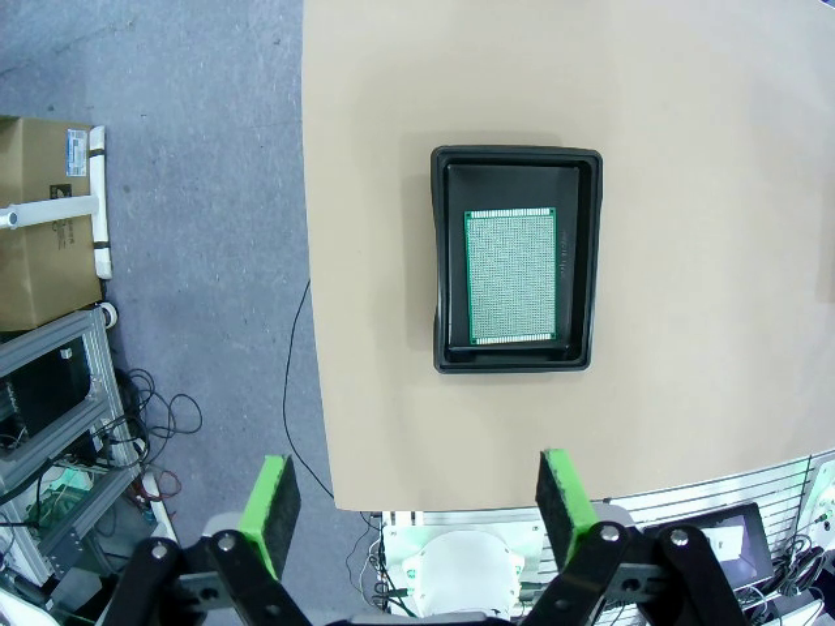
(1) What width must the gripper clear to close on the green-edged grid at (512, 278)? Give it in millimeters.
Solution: 79 mm
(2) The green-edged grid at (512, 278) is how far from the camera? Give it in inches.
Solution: 16.0 in
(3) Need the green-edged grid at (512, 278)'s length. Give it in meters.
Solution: 0.120 m
